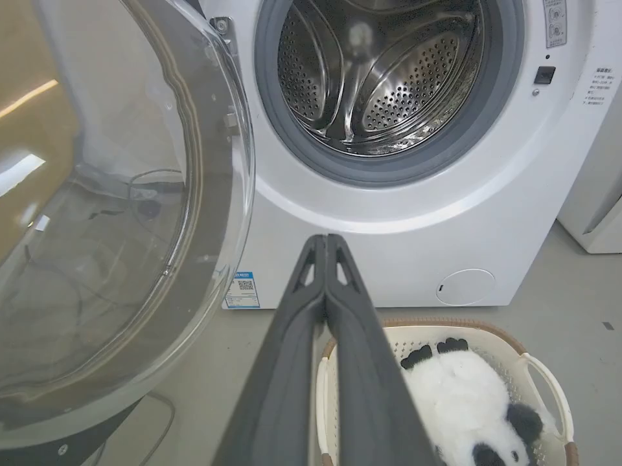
The depth of the spot at (x=453, y=411) is 41.0cm.
The distance from the camera to the spot at (x=327, y=180) is 50.0cm.
Comparing the spot at (x=288, y=195) and the spot at (x=504, y=25), the smaller distance from the camera belongs to the spot at (x=504, y=25).
Comparing the spot at (x=463, y=220) and the spot at (x=584, y=32), the more distant object is the spot at (x=463, y=220).
The spot at (x=457, y=156) appears at a camera distance of 46.1cm.
